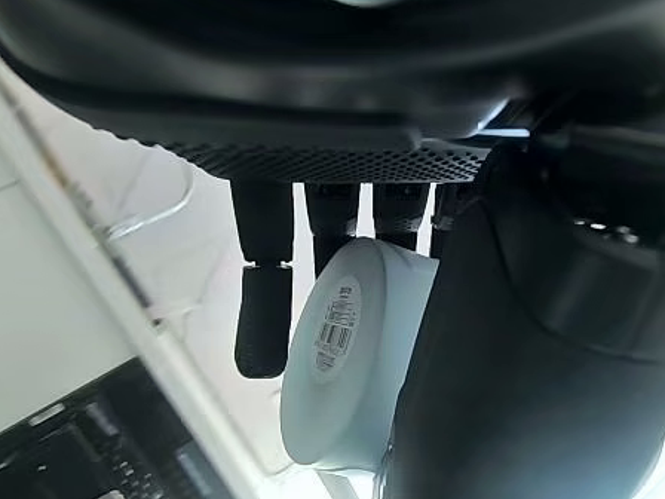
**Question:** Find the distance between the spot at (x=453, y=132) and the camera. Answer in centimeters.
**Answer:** 6.3cm

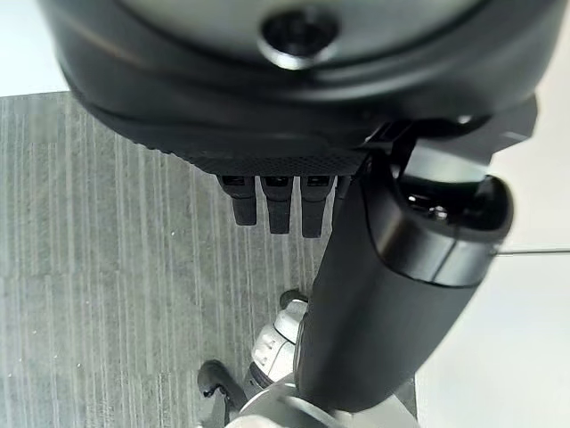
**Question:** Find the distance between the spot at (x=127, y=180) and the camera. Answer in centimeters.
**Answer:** 57.4cm

